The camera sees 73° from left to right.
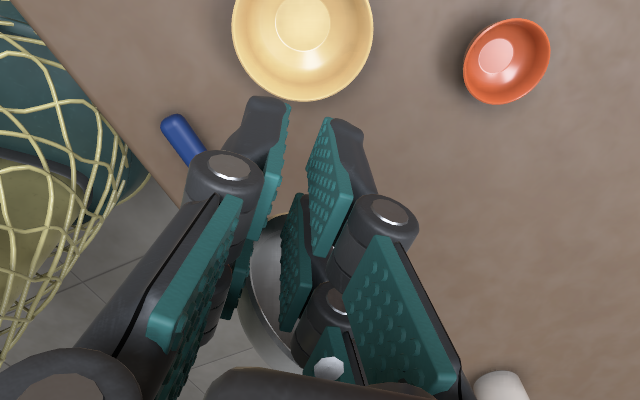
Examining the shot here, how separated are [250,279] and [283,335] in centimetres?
3.2

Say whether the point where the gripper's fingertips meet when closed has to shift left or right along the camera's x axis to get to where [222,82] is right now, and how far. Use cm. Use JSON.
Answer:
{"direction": "left", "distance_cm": 8.7}

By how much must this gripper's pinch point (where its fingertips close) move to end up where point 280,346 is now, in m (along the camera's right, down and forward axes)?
(0.000, 0.041, -0.013)

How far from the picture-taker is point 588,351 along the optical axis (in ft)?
2.30

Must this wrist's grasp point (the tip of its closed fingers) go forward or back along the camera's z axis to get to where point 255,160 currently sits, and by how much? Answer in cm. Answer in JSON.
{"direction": "back", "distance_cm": 3.3}

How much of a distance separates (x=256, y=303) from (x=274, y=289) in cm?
3.5

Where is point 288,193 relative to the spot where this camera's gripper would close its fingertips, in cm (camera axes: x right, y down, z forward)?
(-2.6, -0.9, 38.2)

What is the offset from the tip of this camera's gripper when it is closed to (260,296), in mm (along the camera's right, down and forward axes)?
(-10, 33, 19)

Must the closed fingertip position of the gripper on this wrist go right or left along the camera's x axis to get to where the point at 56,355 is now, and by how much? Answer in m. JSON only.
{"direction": "left", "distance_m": 0.018}

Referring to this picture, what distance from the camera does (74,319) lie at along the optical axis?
1683 mm

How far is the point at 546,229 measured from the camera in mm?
559

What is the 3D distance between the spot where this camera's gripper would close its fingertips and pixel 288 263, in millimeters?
19

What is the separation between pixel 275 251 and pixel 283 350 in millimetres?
51

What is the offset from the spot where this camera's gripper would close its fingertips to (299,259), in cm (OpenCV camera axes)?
(0.6, 1.6, -1.1)

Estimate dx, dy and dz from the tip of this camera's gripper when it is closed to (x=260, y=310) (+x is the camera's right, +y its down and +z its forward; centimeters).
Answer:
(-0.6, 3.1, -1.0)

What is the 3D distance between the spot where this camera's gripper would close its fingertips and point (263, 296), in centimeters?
4.0

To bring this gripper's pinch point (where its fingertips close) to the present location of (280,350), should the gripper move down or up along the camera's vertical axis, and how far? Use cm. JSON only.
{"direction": "down", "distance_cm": 4.2}

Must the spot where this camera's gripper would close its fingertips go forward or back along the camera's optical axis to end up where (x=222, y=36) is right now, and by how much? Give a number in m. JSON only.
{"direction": "forward", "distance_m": 0.281}

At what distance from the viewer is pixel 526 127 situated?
47.9cm

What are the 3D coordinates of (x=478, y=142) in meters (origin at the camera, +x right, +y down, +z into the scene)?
(0.177, -0.064, 0.487)
